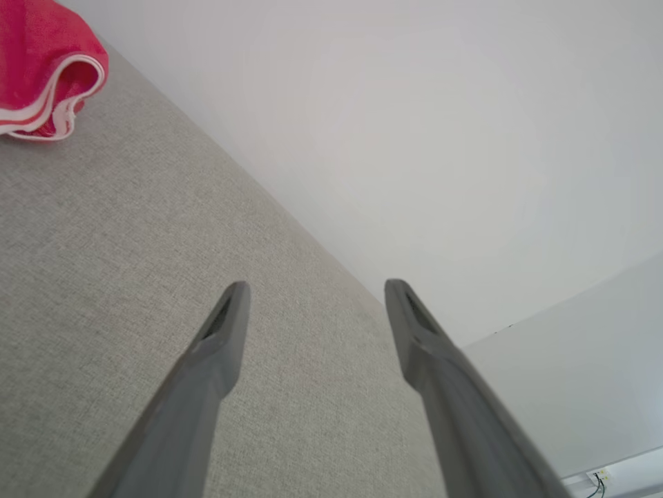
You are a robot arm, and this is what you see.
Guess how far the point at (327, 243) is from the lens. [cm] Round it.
66 centimeters.
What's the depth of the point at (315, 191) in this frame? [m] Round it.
0.60 meters.
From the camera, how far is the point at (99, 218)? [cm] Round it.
21 centimeters.
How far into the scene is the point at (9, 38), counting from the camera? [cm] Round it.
18 centimeters.
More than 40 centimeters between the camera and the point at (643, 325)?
Yes.
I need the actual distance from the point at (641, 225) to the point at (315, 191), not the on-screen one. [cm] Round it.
64 centimeters.
